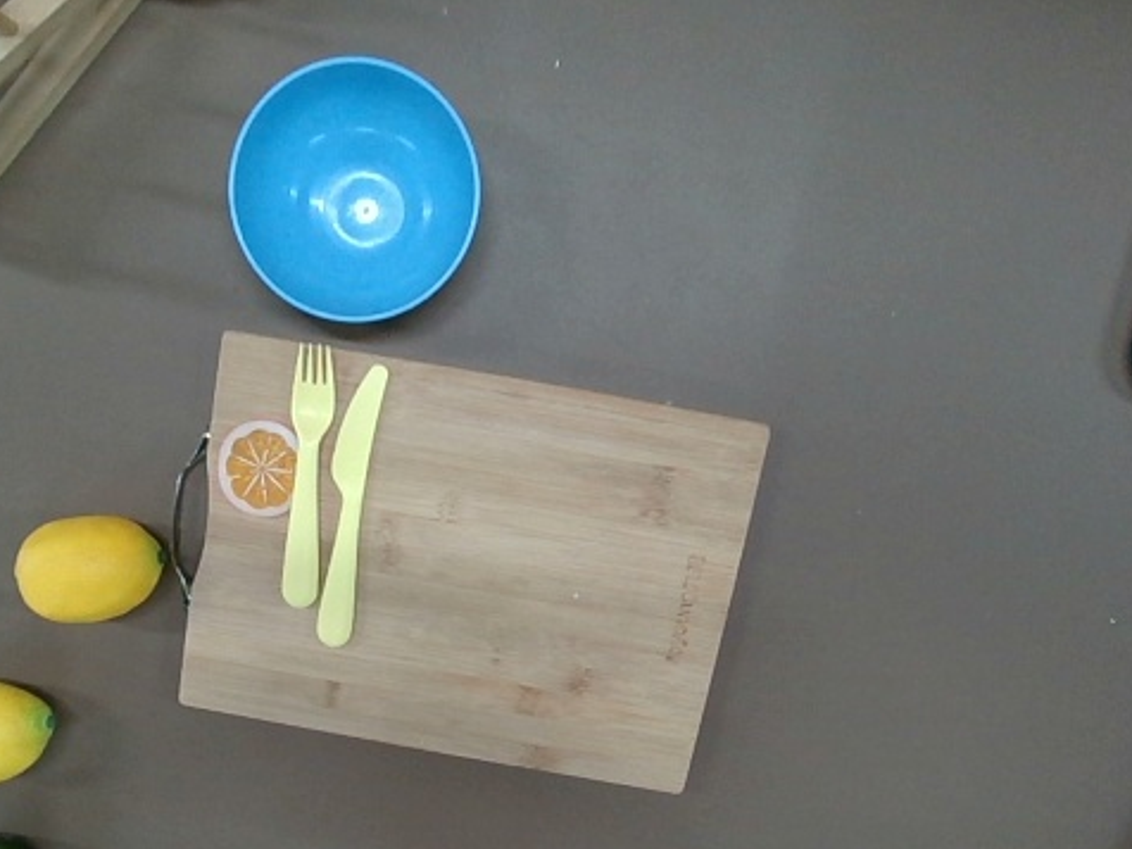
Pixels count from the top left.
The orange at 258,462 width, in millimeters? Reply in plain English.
The width of the orange at 258,462 is 45 mm.
